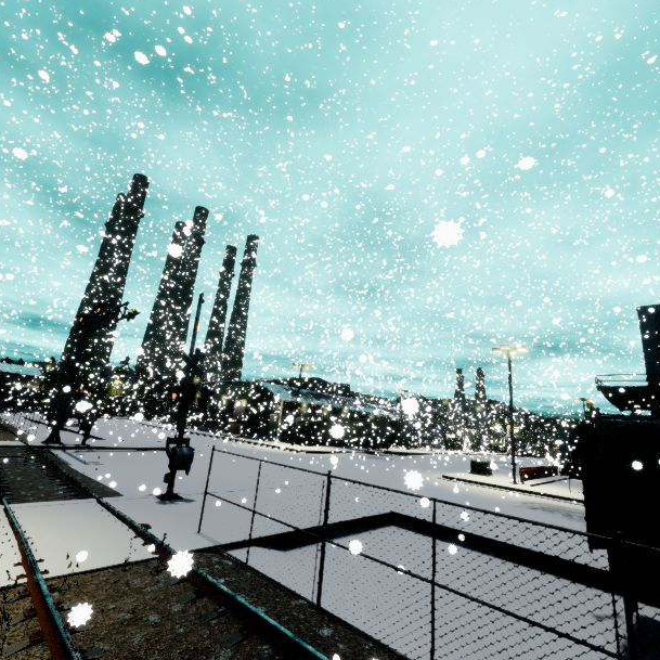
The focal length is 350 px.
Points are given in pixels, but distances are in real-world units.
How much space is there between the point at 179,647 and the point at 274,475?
1664 cm

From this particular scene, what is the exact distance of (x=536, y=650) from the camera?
18.8 ft

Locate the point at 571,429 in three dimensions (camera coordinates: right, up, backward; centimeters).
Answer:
(2595, -1083, -3679)

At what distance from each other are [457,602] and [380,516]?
204 inches

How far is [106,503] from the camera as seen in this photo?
994 centimetres

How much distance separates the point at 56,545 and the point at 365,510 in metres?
8.93

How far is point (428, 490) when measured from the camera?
2000 centimetres

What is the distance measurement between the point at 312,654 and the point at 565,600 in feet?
22.8

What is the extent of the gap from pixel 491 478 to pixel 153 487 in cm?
2401

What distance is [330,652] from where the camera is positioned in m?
4.47

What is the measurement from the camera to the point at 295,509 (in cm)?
1167

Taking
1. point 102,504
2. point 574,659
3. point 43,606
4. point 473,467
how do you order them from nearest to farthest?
point 43,606 < point 574,659 < point 102,504 < point 473,467

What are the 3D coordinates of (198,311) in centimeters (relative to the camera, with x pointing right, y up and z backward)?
(-520, 69, -1386)

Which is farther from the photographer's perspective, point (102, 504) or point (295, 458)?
point (295, 458)

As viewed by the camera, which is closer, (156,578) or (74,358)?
(156,578)

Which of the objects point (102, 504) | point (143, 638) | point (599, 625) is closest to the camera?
point (143, 638)

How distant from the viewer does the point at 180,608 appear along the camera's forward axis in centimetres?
528

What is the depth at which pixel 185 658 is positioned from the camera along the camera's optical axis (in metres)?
4.20

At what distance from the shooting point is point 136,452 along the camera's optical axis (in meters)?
24.7

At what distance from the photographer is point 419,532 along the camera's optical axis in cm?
1205

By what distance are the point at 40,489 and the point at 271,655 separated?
39.4 ft

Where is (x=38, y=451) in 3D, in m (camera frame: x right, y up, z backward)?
(-15.59, -6.56, -18.76)

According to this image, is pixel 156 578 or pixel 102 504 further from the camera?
pixel 102 504
